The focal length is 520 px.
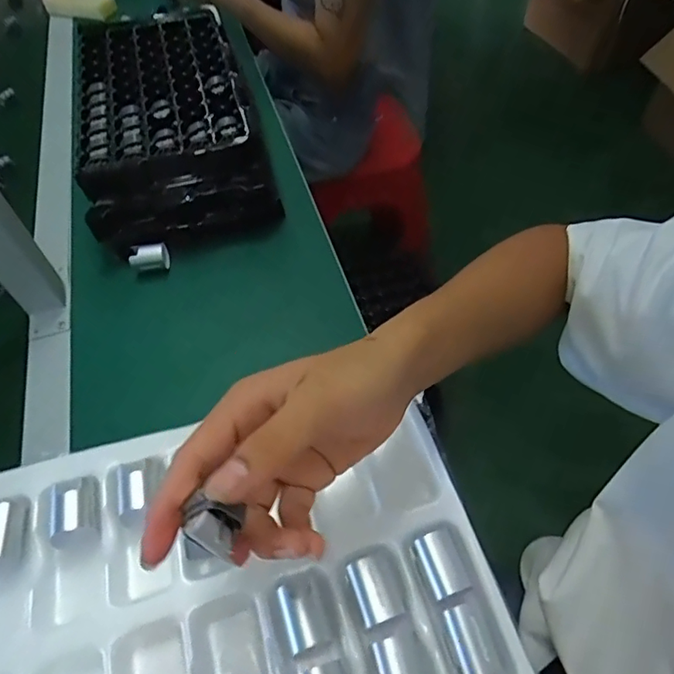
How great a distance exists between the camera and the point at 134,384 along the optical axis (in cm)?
55.8

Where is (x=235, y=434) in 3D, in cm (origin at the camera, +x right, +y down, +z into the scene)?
(-4.9, 4.7, 25.6)

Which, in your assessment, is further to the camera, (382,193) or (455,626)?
(382,193)

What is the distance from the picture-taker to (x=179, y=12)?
104.4cm

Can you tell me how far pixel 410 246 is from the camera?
3.261 feet

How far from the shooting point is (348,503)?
1.174ft

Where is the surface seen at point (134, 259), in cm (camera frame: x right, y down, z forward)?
(-22.4, -8.6, 58.4)

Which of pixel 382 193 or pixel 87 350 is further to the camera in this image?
pixel 382 193

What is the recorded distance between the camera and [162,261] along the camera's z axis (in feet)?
1.945

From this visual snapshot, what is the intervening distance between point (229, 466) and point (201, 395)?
0.375 meters

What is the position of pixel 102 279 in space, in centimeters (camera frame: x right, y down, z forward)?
(-26.5, -6.5, 59.9)

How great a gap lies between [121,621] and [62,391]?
0.883 feet

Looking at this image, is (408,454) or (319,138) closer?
(408,454)

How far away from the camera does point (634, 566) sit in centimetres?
32.8

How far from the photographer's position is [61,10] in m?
1.026

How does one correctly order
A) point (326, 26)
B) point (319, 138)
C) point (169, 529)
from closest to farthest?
1. point (169, 529)
2. point (326, 26)
3. point (319, 138)

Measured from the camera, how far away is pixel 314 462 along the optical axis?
0.293 metres

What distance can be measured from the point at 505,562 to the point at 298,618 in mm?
651

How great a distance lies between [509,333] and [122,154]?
1.635 ft

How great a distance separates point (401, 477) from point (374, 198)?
0.822 meters

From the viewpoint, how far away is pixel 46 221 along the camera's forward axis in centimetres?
66.9

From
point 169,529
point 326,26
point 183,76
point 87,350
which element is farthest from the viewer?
point 326,26

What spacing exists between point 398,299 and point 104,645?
0.800m
